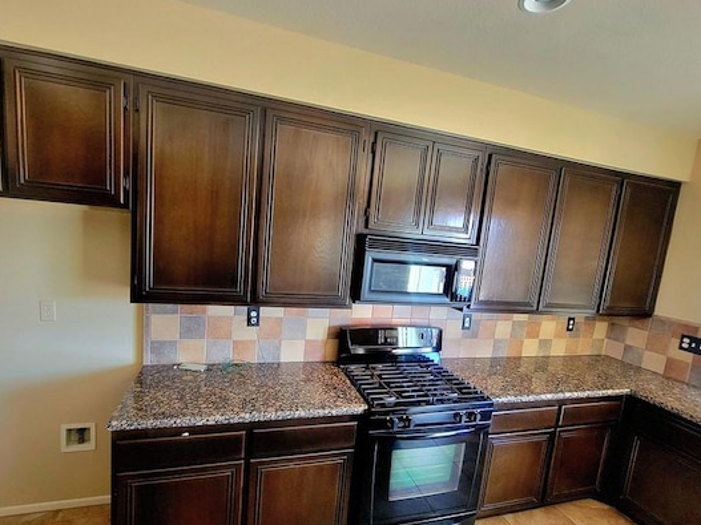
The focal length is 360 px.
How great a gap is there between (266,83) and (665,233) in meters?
3.04

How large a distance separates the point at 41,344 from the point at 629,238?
12.6ft

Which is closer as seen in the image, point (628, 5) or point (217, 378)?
point (628, 5)

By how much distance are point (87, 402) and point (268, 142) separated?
1.78 metres

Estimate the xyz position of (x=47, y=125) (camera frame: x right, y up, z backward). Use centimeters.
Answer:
(-128, 57, -149)

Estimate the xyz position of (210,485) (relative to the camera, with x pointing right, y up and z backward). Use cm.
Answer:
(-64, -103, -159)

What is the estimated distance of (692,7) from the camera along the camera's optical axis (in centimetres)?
137

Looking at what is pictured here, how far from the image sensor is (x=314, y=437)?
1.70 meters

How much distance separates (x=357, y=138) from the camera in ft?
6.30

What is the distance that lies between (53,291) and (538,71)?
111 inches

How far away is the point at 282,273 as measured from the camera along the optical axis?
1.88 metres

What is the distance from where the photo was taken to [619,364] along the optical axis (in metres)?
2.87

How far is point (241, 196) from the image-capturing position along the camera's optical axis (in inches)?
69.6

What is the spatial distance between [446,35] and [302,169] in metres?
0.90

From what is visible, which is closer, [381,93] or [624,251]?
[381,93]

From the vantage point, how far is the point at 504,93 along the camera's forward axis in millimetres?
2161

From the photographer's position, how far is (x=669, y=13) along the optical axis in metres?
1.41

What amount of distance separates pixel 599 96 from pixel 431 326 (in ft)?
5.64

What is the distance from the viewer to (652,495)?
2.23m

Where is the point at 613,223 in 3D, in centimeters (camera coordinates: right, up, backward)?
(188, 27, -261)

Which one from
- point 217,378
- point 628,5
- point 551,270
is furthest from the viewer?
point 551,270

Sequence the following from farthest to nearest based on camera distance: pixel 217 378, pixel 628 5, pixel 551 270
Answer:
pixel 551 270
pixel 217 378
pixel 628 5

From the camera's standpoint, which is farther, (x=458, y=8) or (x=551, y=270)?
(x=551, y=270)
